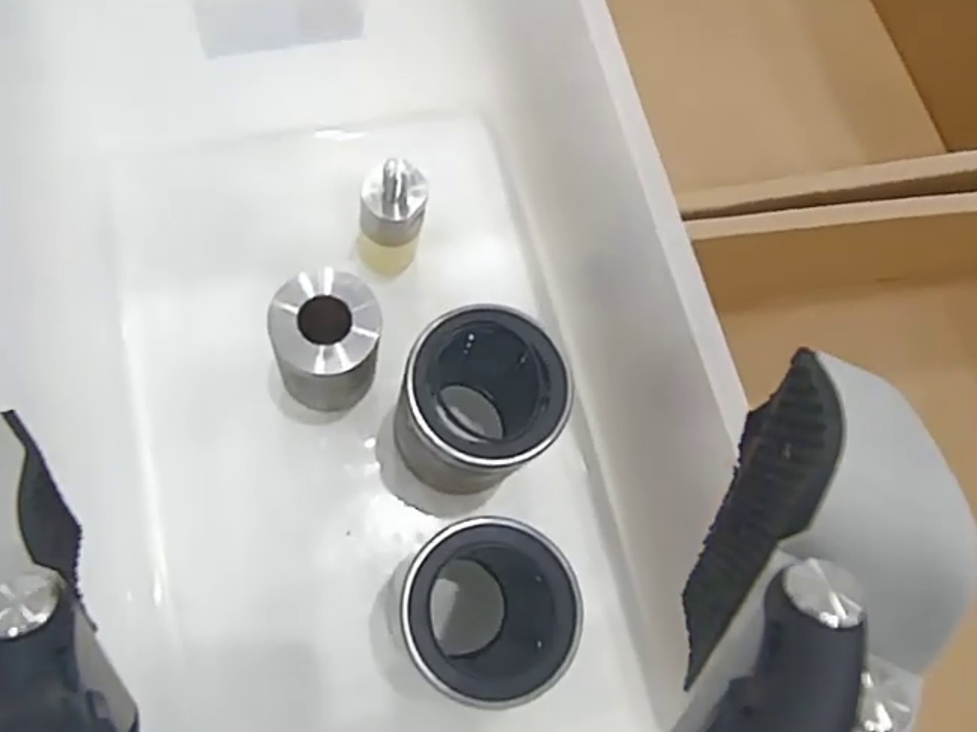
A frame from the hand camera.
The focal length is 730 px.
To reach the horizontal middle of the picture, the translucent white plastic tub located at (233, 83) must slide right.
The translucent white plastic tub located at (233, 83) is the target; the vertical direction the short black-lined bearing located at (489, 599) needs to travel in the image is up.
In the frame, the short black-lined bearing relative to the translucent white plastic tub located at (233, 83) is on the right.
